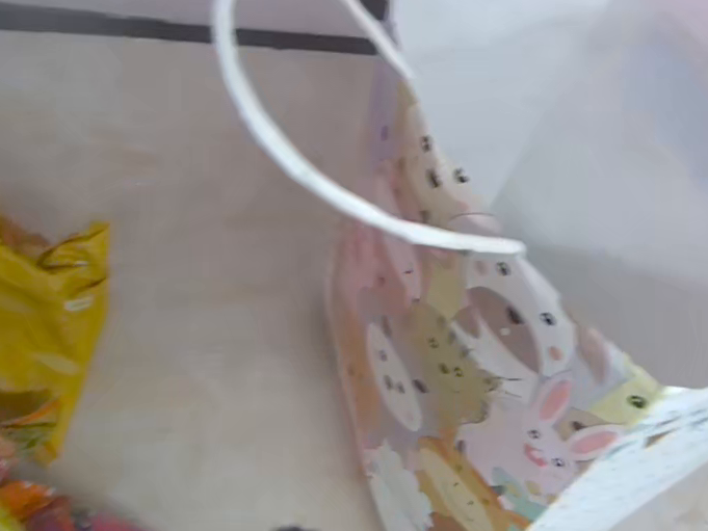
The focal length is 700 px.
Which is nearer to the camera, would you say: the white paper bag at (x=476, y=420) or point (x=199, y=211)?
The white paper bag at (x=476, y=420).

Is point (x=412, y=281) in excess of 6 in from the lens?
Yes.

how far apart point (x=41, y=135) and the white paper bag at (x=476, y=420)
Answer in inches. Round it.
15 in.

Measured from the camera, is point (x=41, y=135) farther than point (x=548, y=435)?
Yes.

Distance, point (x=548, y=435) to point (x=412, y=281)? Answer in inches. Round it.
3 in.

